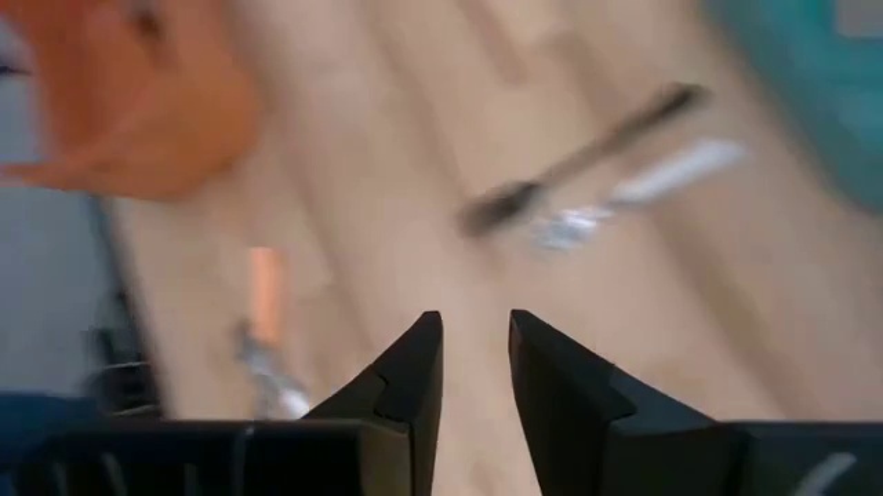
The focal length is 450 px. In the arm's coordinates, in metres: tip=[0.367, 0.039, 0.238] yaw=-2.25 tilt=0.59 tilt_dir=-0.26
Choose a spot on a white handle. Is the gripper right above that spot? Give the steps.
White handle: pixel (712, 153)
Going straight down, the gripper lands at: (537, 328)
Gap right in the picture ≈ 0.131 m
Gap up in the picture ≈ 0.126 m
Picture right, in the arm's axes = (cos(yaw), sin(yaw)) = (cos(-2.25), sin(-2.25)) = (-0.628, -0.778)
Picture up, in the arm's axes = (-sin(yaw), cos(yaw)) = (0.778, -0.628)
Move = gap right · picture right + gap up · picture up = 0.131 · (-0.628, -0.778) + 0.126 · (0.778, -0.628) = (0.016, -0.181) m
Goal = tip + move = (0.367, 0.039) + (0.016, -0.181) = (0.383, -0.142) m
Length of the move = √(0.016² + (-0.181)²) = 0.182 m
Lined up (within 0.02 m)? 0.182 ≥ 0.02, so no
